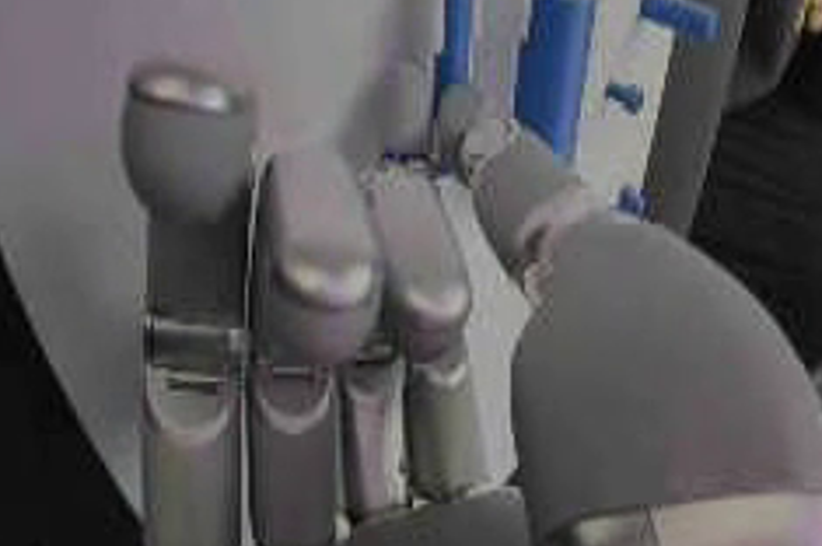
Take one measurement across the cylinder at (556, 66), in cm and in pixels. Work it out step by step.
Actual size ≈ 2.5 cm
Opposite edges: (518, 61), (587, 71)
Size in the image = √((587 − 518)² + (71 − 61)²) = 70 px
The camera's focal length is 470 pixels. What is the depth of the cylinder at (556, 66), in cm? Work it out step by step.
Depth = focal length × actual size / size in the image = 470 × 2.5 / 70 = 16.8 cm
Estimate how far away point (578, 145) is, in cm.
24.2
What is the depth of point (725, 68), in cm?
60.4
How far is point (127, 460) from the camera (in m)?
0.100
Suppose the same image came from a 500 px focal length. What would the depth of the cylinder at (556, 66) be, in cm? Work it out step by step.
Depth = focal length × actual size / size in the image = 500 × 2.5 / 70 = 17.9 cm
